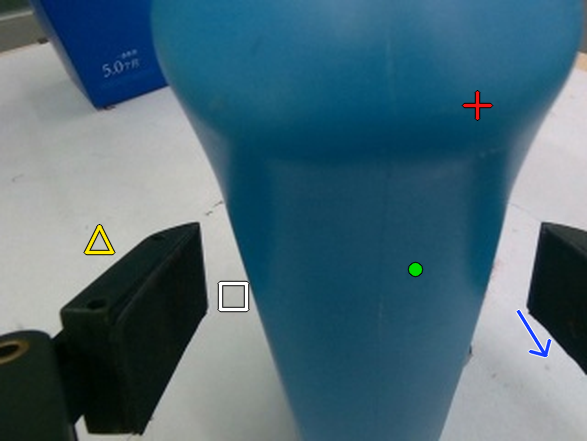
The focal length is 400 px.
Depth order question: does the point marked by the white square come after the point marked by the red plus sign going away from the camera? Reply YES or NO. YES
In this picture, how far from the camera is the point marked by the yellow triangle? 25.5 centimetres from the camera.
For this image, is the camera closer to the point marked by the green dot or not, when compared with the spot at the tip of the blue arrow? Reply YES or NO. YES
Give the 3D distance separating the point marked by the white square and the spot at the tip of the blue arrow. It's about 15.2 centimetres.
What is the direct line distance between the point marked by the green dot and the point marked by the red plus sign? Estimated: 2.2 centimetres.
